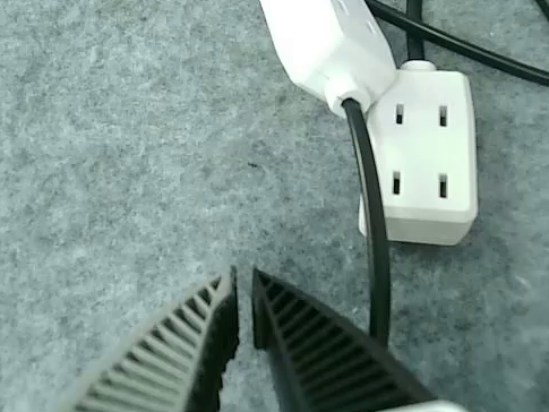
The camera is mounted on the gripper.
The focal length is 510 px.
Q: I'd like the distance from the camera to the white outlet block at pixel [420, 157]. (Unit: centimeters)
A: The depth is 14 cm.
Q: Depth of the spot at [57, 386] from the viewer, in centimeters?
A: The depth is 16 cm.
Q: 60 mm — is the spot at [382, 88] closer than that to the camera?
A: no
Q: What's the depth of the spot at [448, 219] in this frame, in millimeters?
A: Roughly 132 mm.
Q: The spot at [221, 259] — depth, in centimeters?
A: Estimated at 16 cm.
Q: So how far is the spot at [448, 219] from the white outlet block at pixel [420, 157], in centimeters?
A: roughly 2 cm
